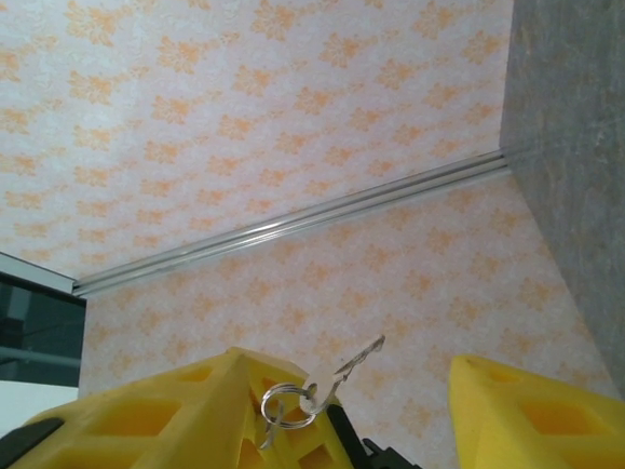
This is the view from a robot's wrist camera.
Say whether the small metal key near x=320, y=385 is less than 3 cm from the pincer tips.
=> no
